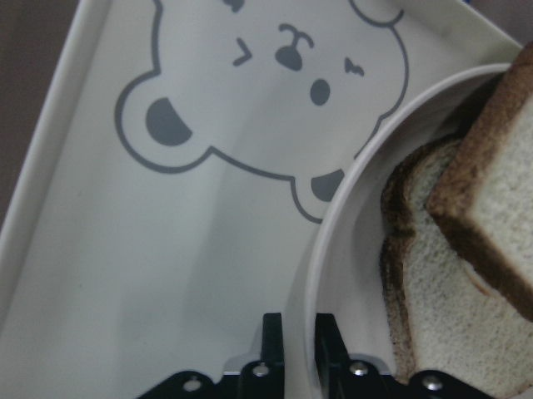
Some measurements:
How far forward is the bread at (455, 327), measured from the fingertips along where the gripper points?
2.4 cm

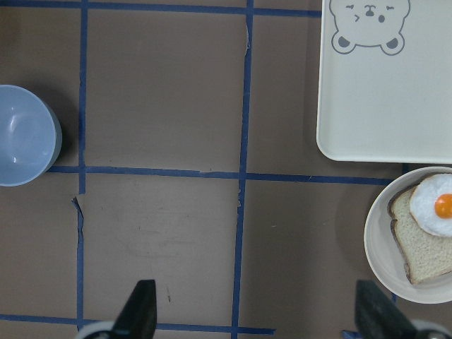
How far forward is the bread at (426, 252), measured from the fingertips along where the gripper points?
30.7 cm

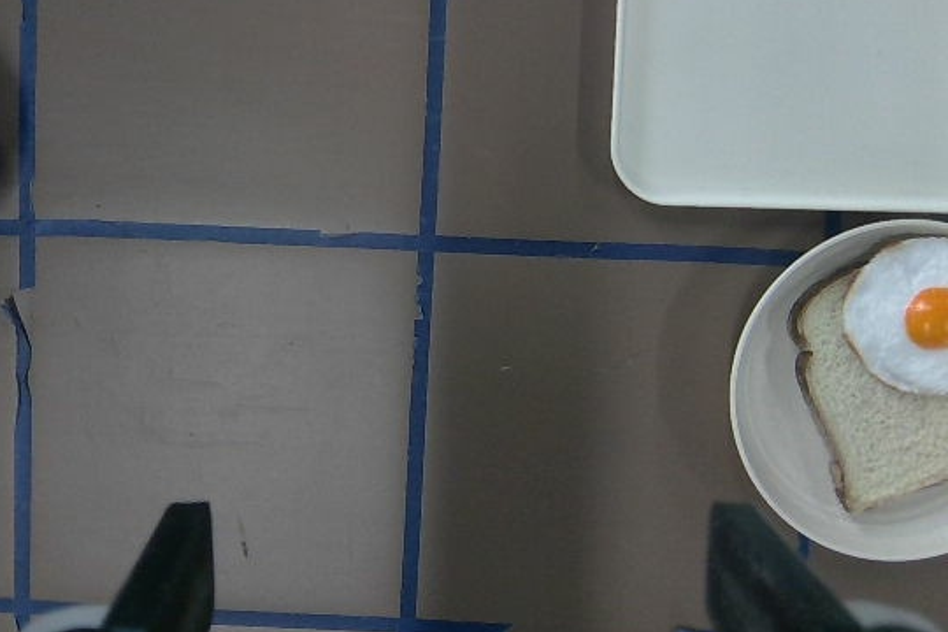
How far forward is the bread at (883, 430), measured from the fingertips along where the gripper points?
30.6 cm

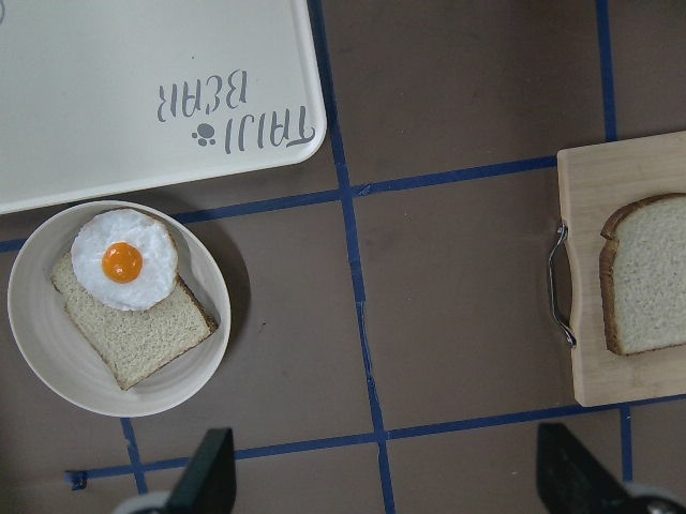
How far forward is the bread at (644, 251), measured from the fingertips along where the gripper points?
27.2 cm

